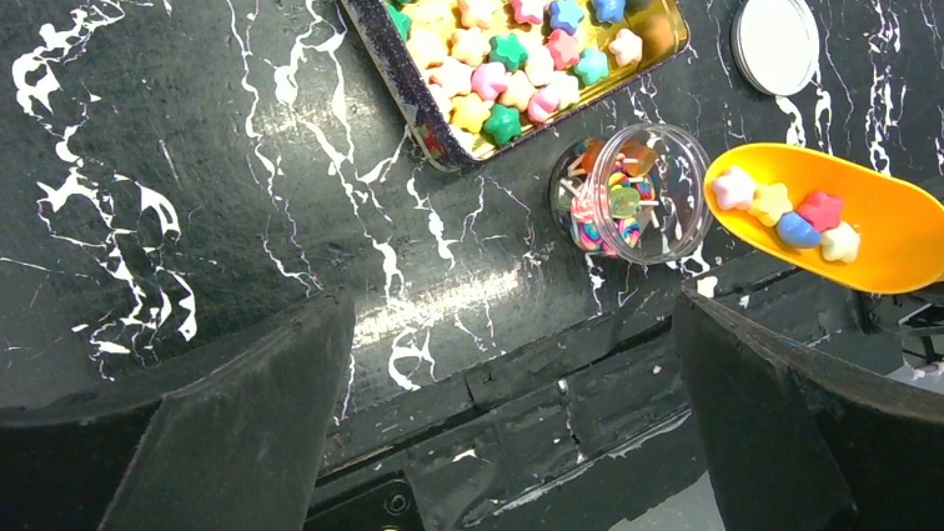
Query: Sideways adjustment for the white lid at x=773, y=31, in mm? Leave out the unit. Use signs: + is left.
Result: -204
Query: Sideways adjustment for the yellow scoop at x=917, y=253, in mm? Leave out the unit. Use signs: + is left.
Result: -202
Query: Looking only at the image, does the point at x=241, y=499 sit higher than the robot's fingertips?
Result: no
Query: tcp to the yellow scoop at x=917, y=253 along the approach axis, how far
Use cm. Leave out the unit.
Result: 8.3
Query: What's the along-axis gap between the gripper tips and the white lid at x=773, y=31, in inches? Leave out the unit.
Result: 12.4
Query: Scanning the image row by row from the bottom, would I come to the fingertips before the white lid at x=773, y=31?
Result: yes
